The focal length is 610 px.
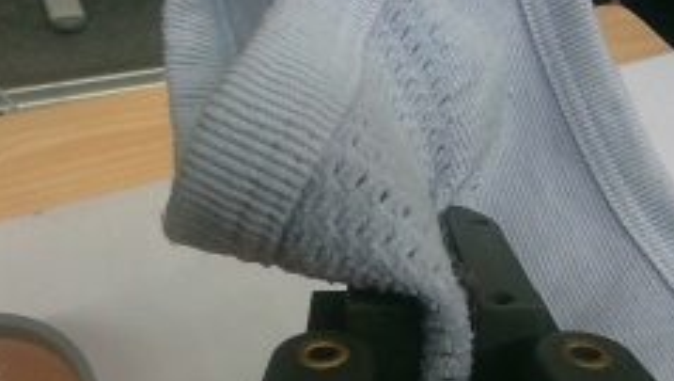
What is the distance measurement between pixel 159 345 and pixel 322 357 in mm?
250

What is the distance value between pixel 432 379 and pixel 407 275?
0.57 inches

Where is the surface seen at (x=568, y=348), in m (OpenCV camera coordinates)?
(0.029, 0.019, 0.073)

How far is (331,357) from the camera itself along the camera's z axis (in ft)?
0.25

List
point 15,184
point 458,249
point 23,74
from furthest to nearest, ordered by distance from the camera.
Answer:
point 23,74, point 15,184, point 458,249

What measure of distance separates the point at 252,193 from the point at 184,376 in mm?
243

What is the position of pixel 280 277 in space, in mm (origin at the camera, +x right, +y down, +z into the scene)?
(-31, 49, 341)

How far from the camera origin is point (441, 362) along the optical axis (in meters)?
0.08

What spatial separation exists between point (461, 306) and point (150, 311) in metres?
0.26

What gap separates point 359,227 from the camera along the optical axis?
0.08 m

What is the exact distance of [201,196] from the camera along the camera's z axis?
0.08m

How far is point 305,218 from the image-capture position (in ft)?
0.26

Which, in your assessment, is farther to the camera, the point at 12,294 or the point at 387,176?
the point at 12,294

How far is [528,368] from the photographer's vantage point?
2.86 inches

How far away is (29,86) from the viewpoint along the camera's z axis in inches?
48.05

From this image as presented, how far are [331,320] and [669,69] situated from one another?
0.57m

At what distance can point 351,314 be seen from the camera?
0.268 ft

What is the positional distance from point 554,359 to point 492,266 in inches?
0.99

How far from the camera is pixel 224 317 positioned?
0.32 m

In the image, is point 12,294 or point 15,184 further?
point 15,184

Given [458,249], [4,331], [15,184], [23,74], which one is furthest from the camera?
[23,74]

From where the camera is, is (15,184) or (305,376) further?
(15,184)

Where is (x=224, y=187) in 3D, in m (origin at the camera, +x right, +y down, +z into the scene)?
(-0.014, 0.000, 0.080)
